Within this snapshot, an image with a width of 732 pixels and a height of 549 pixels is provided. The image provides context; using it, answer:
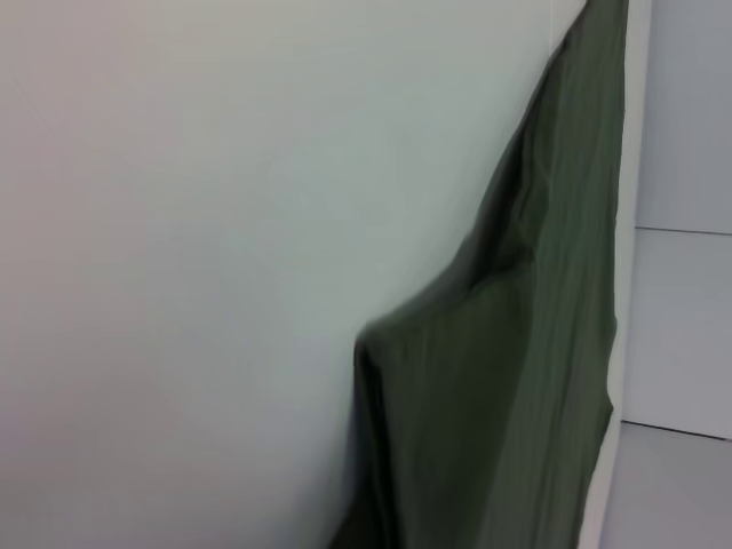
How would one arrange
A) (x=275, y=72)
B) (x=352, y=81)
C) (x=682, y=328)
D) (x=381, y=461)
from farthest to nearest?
(x=682, y=328) > (x=381, y=461) > (x=352, y=81) > (x=275, y=72)

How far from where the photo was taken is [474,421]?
0.216 m

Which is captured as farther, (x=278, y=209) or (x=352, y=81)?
(x=352, y=81)

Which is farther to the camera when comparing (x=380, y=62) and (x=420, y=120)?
(x=420, y=120)

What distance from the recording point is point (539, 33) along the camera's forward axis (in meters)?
0.308

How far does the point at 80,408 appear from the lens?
9.0cm

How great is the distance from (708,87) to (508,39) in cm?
71.8

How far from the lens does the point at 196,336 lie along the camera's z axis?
110mm

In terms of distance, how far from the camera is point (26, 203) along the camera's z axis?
0.260 feet

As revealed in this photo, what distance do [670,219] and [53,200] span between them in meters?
1.000

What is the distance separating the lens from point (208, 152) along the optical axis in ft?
0.352

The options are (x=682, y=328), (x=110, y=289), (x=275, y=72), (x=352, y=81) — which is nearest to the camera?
(x=110, y=289)

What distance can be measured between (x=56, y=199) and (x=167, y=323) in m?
0.027

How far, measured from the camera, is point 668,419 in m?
1.140

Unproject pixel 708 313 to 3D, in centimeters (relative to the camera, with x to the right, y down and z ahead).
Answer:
(50.5, 5.0, 101.5)

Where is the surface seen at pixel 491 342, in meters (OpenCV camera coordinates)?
(0.042, 0.020, 0.223)

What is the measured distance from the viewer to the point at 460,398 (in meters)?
0.211

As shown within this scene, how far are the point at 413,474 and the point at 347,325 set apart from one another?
0.052 meters

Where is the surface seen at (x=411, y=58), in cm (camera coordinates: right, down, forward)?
(1.3, -5.6, 17.7)

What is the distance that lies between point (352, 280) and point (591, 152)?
0.380 meters

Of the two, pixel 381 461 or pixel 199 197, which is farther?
pixel 381 461

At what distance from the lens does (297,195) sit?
0.133m

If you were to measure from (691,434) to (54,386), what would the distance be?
1.218 meters
